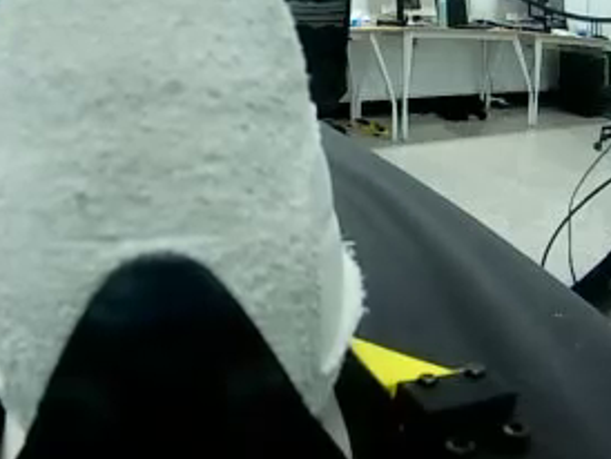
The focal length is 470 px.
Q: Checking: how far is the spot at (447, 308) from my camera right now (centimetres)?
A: 17.8
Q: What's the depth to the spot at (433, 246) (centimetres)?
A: 22.4
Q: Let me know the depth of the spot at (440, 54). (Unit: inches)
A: 135.7
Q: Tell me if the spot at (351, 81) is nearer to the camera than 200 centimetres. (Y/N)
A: N
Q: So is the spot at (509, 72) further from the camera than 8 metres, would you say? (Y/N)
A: N
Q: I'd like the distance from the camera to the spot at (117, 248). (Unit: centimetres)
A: 5.9
